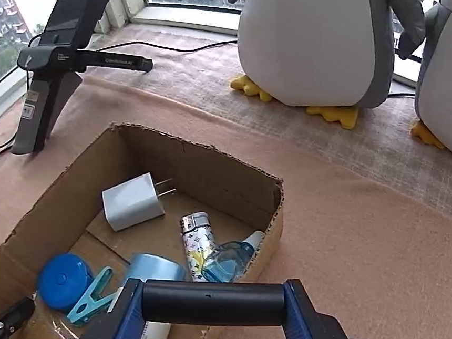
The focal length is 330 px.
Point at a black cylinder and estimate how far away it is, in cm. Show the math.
Location: (200, 303)
Endpoints: (213, 325), (214, 283)
Size in pixels = sqrt((214 - 213)**2 + (325 - 283)**2) = 42 px
Physical size ~ 1.5 cm
Depth = focal length * physical size / size in pixels = 330 * 1.5 / 42 = 11.8 cm
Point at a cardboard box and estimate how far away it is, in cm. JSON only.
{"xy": [241, 199], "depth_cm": 24.7}
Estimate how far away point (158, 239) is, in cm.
26.5
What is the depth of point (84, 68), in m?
0.378
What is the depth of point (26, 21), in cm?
45.8
